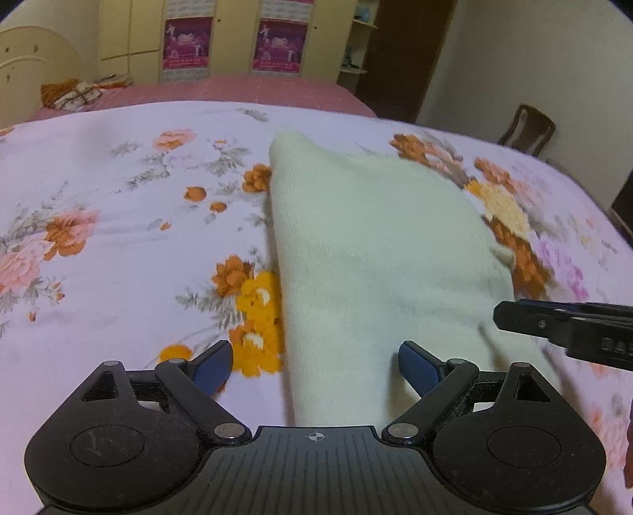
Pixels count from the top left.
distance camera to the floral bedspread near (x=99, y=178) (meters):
0.24
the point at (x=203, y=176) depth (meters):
0.27
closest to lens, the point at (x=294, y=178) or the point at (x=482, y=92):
point at (x=294, y=178)
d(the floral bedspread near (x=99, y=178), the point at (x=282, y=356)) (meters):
0.27
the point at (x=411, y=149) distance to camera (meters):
0.41
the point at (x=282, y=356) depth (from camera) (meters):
0.16
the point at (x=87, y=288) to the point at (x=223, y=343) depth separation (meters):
0.03
